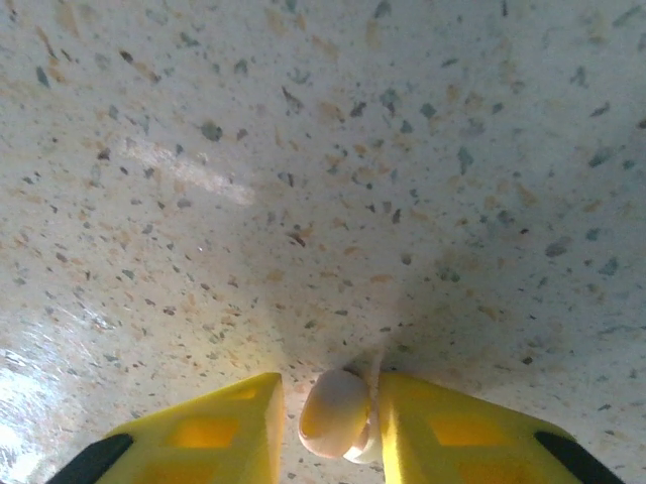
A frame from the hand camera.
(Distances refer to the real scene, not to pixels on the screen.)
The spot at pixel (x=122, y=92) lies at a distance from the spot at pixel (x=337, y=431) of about 8 cm.
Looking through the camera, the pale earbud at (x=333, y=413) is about 9 cm away.
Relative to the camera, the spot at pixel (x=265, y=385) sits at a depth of 8 cm.
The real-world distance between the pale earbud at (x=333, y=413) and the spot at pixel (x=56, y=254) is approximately 7 cm.
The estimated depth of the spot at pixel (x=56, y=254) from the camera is 9 cm.
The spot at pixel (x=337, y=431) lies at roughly 9 cm from the camera.
